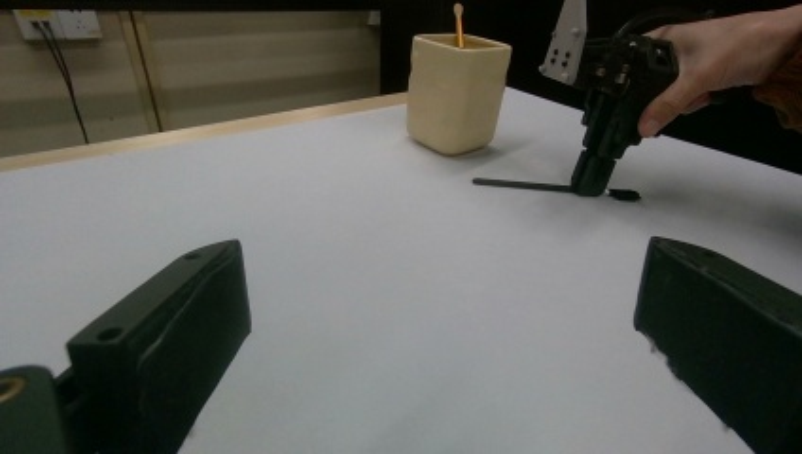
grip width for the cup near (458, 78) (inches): 3.7
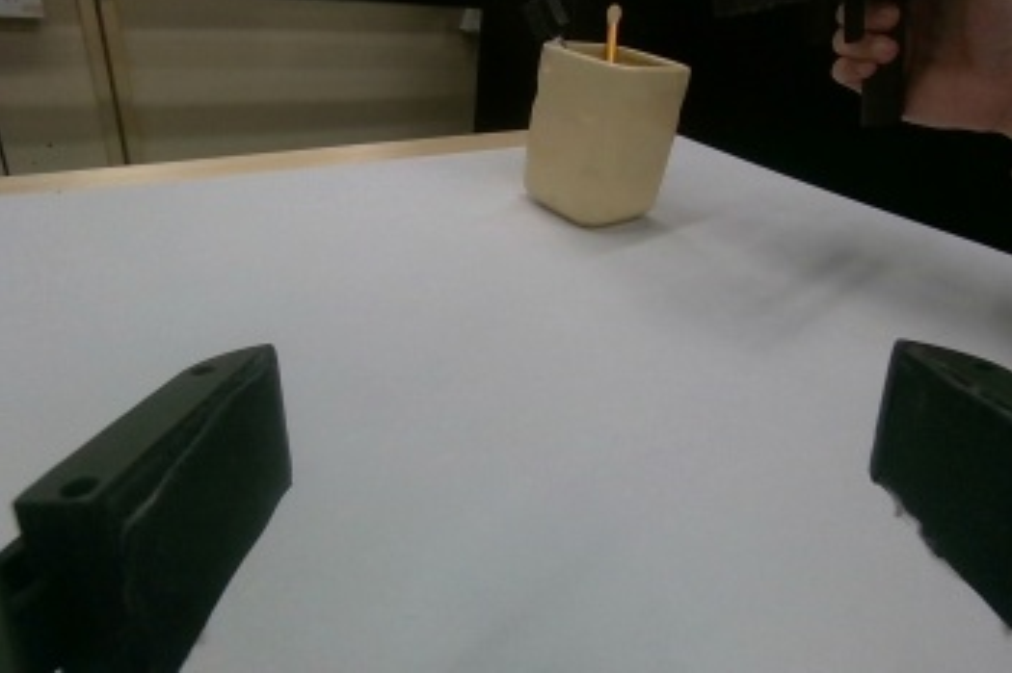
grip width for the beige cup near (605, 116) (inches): 3.9
